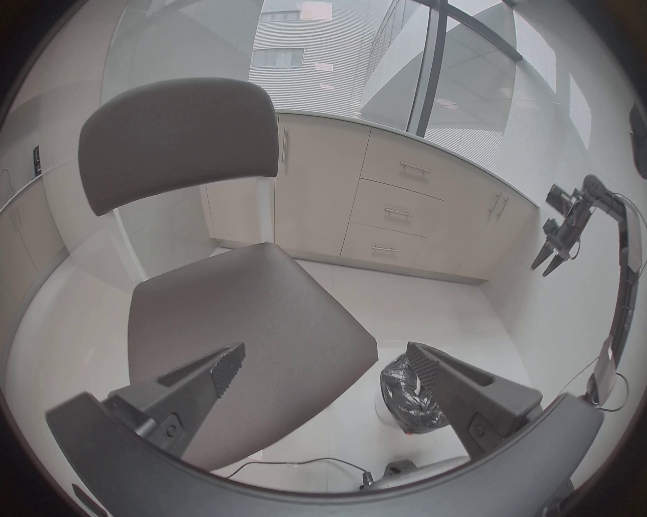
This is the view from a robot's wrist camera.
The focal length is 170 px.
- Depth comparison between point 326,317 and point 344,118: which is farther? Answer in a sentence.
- Between point 326,317 and point 344,118, the one lying at greater depth is point 344,118.
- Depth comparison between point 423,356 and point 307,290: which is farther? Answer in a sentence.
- Between point 423,356 and point 307,290, the one lying at greater depth is point 307,290.
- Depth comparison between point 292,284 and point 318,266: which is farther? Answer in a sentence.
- Between point 292,284 and point 318,266, the one lying at greater depth is point 318,266.
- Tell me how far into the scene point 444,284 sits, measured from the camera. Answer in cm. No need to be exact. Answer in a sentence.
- In camera coordinates, point 444,284 has a depth of 113 cm.
